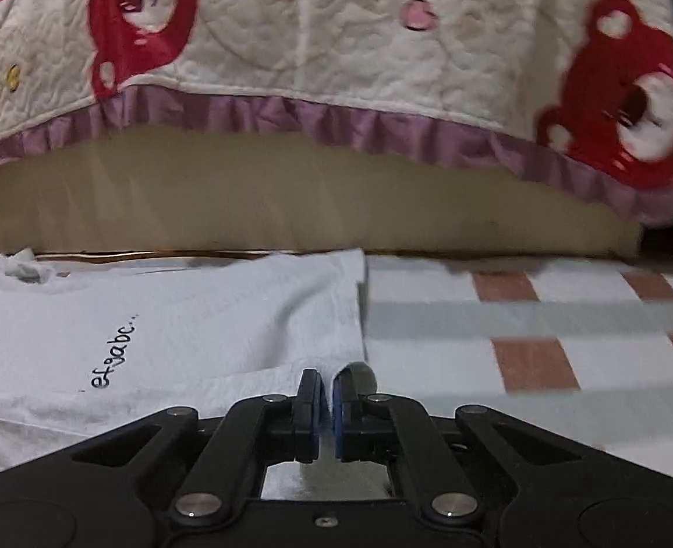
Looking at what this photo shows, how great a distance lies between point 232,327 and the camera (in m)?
0.377

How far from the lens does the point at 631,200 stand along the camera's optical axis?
0.419 meters

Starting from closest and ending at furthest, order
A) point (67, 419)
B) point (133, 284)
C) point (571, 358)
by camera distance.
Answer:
point (67, 419) < point (571, 358) < point (133, 284)

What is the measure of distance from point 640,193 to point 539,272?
15.7 centimetres

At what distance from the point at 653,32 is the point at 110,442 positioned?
1.814 feet

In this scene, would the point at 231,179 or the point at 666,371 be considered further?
the point at 231,179

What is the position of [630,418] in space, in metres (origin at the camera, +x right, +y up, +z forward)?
(0.227, -0.108, 0.270)

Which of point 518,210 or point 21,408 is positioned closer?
point 21,408

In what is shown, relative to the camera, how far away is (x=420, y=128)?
1.337ft

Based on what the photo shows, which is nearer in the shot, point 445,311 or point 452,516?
point 452,516

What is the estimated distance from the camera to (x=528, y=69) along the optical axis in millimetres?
385

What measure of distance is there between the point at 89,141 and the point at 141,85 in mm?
160

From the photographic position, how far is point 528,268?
1.557 ft

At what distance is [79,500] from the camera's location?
51mm

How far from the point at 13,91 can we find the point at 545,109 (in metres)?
0.710

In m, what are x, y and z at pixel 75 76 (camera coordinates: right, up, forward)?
(-0.335, 0.260, 0.456)

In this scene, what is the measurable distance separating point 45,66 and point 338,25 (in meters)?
0.402

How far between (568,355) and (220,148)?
0.430 metres

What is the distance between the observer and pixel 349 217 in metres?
0.513

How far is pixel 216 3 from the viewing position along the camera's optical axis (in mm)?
402

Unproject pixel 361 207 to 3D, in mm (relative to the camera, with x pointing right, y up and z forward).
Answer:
(29, 76, 505)

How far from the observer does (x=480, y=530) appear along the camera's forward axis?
5.4 centimetres

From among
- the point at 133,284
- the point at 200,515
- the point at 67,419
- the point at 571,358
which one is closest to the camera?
the point at 200,515
